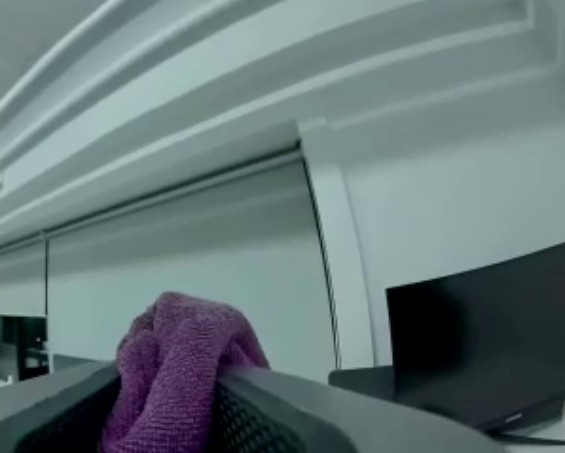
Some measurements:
### How far away does the point at (31,235) sit from the point where this was shot?
1.484 meters.

### How far away does the point at (256,268) sit from the point where this was shot?
1.161 meters.

### How far away does the point at (376,52) sit from the point where this was shot?
0.983 meters.

### How far away does the point at (311,35) sit from the point where this was shot?
0.913 meters.

### How far away does the point at (315,292) sit from the point where this was shot?
1.101 meters.

### How far away does the point at (190,218) sit from the point where this was shot?
1.263 meters.

